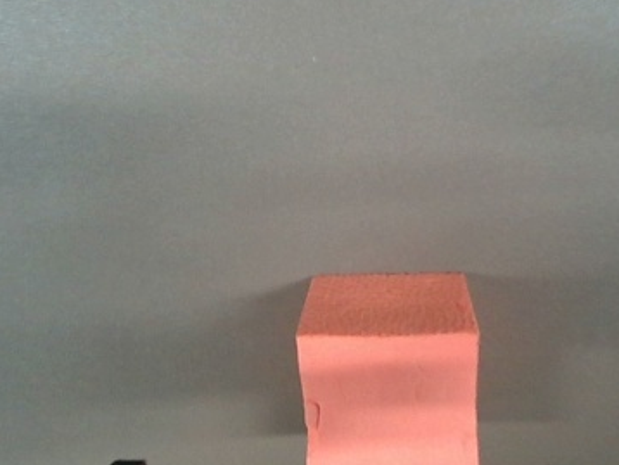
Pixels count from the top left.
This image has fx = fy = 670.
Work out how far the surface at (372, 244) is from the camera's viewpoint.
0.259 meters
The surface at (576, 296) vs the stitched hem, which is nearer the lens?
Not visible
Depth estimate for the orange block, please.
0.212 meters
